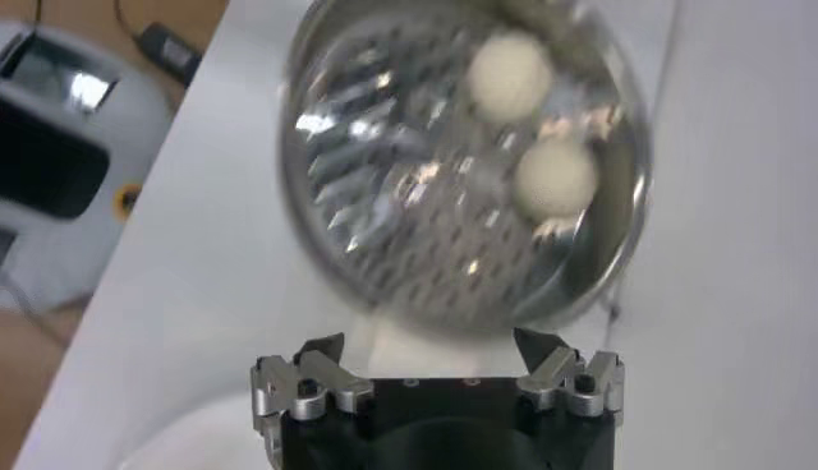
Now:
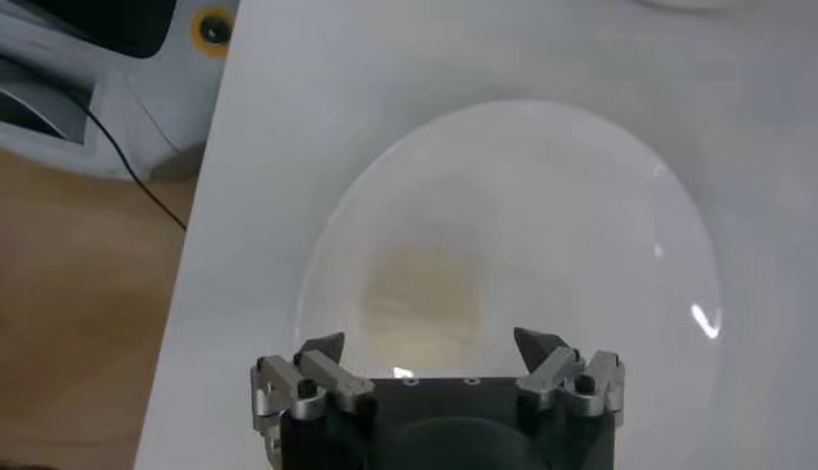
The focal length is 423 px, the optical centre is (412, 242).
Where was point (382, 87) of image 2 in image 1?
[178, 367]
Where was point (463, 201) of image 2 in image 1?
[224, 449]
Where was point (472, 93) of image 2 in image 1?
[244, 370]
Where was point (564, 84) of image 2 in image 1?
hidden
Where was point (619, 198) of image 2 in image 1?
hidden
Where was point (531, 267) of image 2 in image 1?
out of view
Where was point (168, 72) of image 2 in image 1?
[85, 233]
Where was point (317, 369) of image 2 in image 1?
on the gripper
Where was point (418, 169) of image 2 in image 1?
[190, 429]
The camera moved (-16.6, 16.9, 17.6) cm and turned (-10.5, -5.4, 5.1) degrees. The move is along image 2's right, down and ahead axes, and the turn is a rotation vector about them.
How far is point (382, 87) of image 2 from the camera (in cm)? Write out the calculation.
Match in image 1: (178, 367)
Lens distortion: small
With the camera's turn undone = (178, 367) rotated by (10.5, 5.4, -5.1) degrees = (243, 299)
Parallax in y = 299 - 87 = 212 px
Pixels from centre = 299 - 242 = 57 px
Depth = (focal length · move down - pixels from centre · move ahead) / parallax = (423 · 16.9 - 57 · 17.6) / 212 = (7148.7 - 1003.2) / 212 = 6145.5 / 212 = 29.0 cm
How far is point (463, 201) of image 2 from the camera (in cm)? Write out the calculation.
Match in image 1: (224, 449)
Lens distortion: small
With the camera's turn undone = (224, 449) rotated by (10.5, 5.4, -5.1) degrees = (295, 367)
Parallax in x = 295 - 463 = -168 px
Pixels from centre = 295 - 412 = -117 px
Depth = (focal length · move right - pixels from centre · move ahead) / parallax = (423 · (-16.6) - (-117) · 17.6) / (-168) = (-7021.8 - (-2059.2)) / (-168) = -4962.6 / (-168) = 29.5 cm
